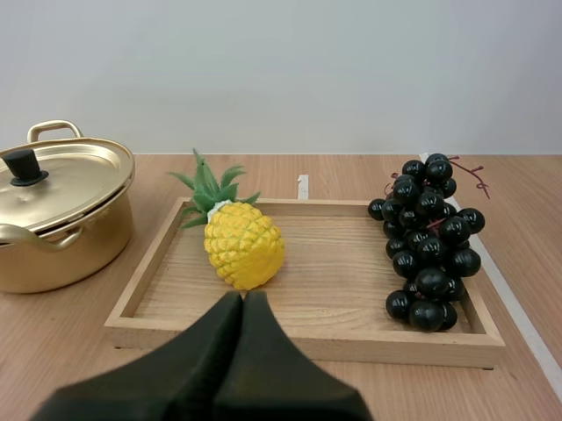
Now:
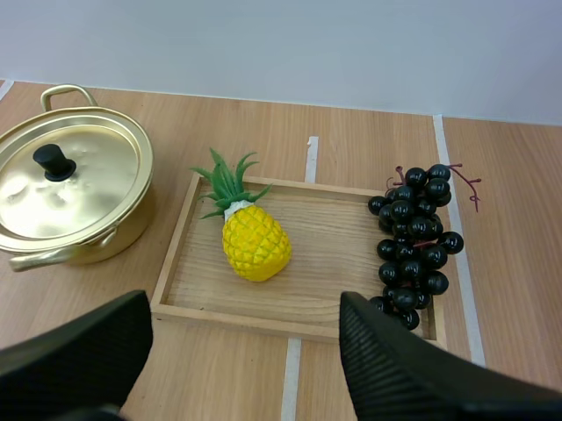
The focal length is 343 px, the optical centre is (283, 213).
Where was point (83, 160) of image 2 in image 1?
[57, 171]
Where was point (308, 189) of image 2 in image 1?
[302, 205]
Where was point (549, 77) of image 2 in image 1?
[517, 104]
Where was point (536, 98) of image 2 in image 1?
[513, 127]
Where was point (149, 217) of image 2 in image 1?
[123, 241]
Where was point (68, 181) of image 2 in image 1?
[35, 186]
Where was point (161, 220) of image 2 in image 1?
[136, 248]
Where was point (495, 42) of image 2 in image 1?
[459, 73]
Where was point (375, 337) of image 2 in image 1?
on the gripper
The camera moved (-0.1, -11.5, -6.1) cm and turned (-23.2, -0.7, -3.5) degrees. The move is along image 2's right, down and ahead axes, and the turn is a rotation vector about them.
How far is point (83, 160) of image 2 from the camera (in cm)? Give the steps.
Match in image 1: (57, 171)
Lens distortion: small
Corrected for the turn = (57, 171) rotated by (23.2, 0.7, 3.5) degrees = (36, -2)
Shift in y = -2 − 160 = -162 px
Pixels from centre = -2 − 213 = -215 px
Depth = (focal length × move down − pixels from centre × move ahead) ÷ shift = (343 × (-11.5) − (-215) × (-6.1)) ÷ (-162) = (-3944.5 − 1311.5) ÷ (-162) = -5256 ÷ (-162) = 32.4 cm
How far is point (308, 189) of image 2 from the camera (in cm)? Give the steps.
Match in image 1: (302, 205)
Lens distortion: small
Corrected for the turn = (302, 205) rotated by (23.2, 0.7, 3.5) degrees = (313, 58)
Shift in y = 58 − 189 = -131 px
Pixels from centre = 58 − 213 = -155 px
Depth = (focal length × move down − pixels from centre × move ahead) ÷ shift = (343 × (-11.5) − (-155) × (-6.1)) ÷ (-131) = (-3944.5 − 945.5) ÷ (-131) = -4890 ÷ (-131) = 37.3 cm
